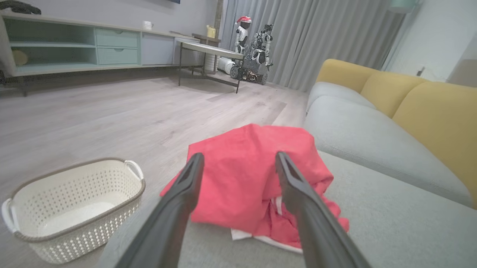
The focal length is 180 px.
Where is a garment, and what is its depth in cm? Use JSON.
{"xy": [240, 189], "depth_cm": 22.5}
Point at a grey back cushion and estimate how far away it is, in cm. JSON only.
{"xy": [356, 134], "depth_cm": 71.7}
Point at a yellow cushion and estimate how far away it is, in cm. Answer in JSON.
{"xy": [388, 86], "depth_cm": 164.2}
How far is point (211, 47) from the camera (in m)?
2.222
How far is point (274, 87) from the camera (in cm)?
325.9
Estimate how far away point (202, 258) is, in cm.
20.8
